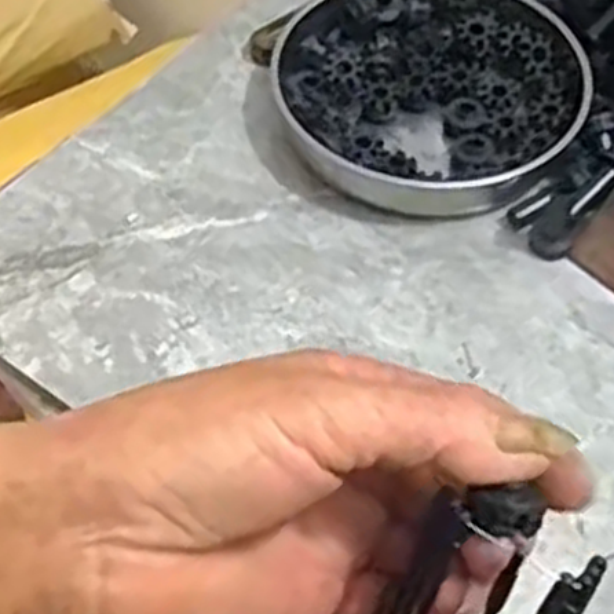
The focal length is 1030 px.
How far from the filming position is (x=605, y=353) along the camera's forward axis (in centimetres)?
41.6

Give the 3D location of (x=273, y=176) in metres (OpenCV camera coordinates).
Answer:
(-0.015, -0.059, 0.469)

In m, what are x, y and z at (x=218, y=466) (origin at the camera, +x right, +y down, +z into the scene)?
(-0.020, 0.035, 0.228)

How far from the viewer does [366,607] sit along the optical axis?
0.29 metres

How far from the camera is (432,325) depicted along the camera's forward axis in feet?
1.38

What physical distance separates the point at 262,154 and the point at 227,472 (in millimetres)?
273

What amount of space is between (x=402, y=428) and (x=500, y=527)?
0.03 metres

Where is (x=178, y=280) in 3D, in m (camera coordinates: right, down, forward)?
(-0.054, -0.011, 0.434)

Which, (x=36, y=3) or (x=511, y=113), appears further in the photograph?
(x=36, y=3)

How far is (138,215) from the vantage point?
0.45 m

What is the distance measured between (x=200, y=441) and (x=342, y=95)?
285mm

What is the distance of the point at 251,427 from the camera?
0.764 feet

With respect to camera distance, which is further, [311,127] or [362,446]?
[311,127]

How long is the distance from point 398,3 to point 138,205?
0.17 metres

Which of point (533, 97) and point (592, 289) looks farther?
point (533, 97)

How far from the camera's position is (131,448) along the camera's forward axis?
232 mm

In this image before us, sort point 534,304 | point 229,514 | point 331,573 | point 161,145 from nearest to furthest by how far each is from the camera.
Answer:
point 229,514 → point 331,573 → point 534,304 → point 161,145

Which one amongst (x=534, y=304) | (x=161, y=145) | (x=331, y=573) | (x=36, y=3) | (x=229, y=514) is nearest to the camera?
(x=229, y=514)

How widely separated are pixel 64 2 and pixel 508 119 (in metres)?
0.86

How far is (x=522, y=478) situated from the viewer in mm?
242

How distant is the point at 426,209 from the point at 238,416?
0.24 m

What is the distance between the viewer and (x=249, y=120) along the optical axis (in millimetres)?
493

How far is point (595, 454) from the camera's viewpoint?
0.39m
